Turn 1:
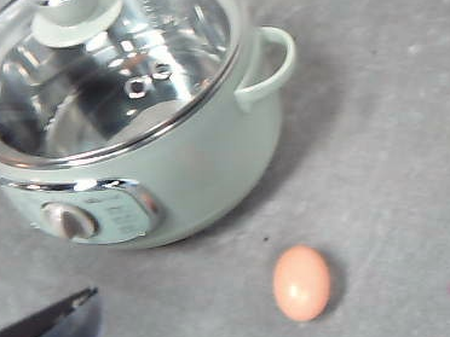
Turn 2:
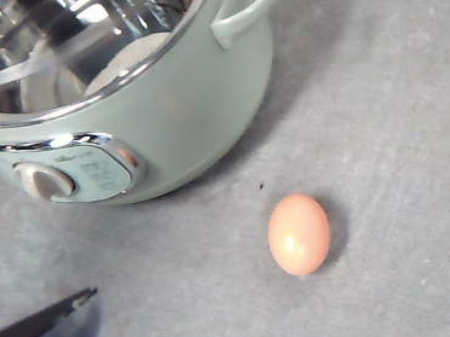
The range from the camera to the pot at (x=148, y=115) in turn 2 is thirty-five centimetres.
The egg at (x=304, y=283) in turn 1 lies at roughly forty centimetres from the camera.
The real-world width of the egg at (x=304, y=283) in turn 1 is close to four centimetres.
